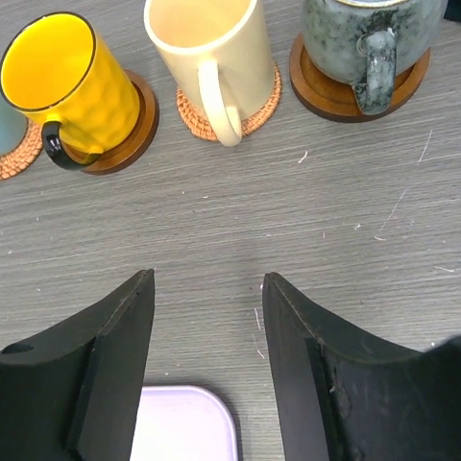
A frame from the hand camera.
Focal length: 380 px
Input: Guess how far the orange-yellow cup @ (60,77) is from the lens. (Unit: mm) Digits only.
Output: 337
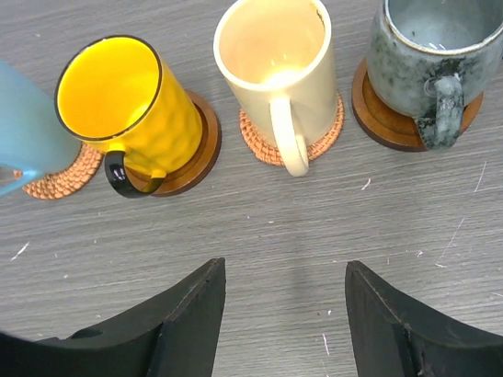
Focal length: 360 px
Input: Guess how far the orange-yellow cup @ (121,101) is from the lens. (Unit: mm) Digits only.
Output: 314
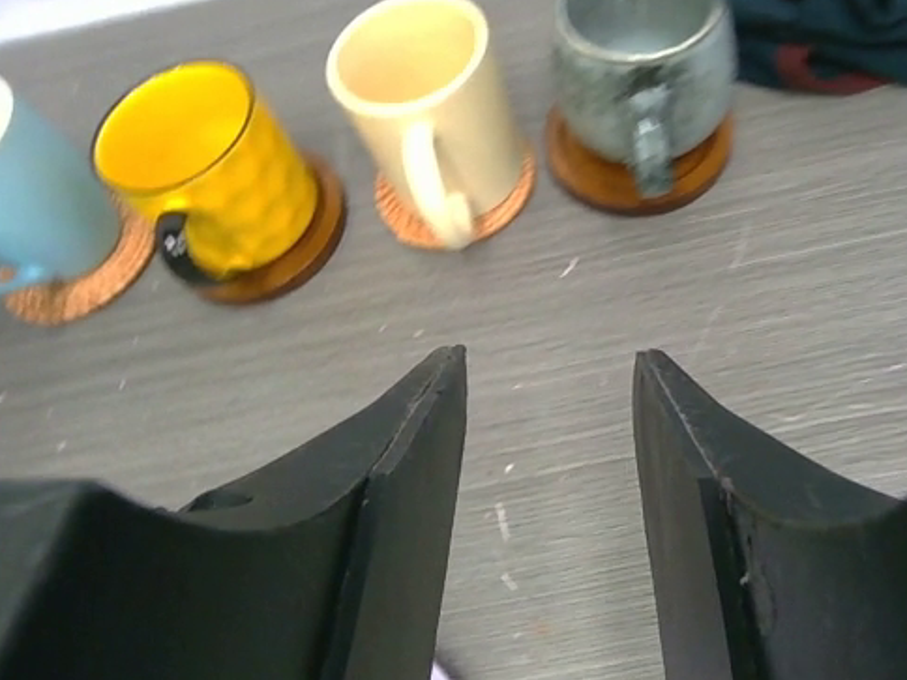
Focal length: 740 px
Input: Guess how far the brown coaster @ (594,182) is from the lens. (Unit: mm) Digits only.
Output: 412
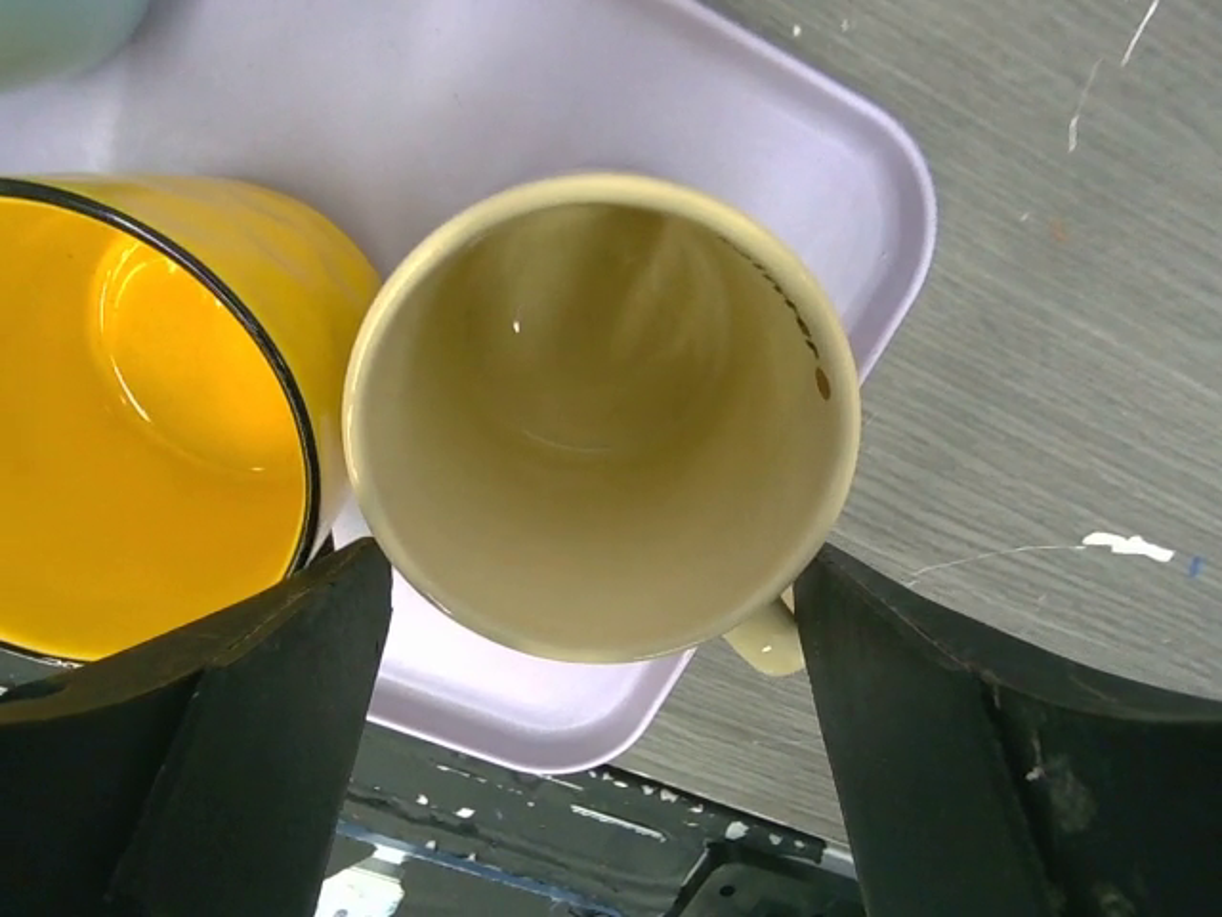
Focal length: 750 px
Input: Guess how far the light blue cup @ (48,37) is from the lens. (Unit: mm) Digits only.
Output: 145
